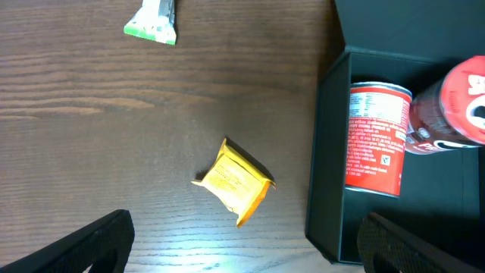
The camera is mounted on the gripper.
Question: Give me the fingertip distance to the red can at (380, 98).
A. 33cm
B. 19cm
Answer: B

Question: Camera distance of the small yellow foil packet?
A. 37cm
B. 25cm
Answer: B

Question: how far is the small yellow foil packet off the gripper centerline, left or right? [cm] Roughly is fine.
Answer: 1cm left.

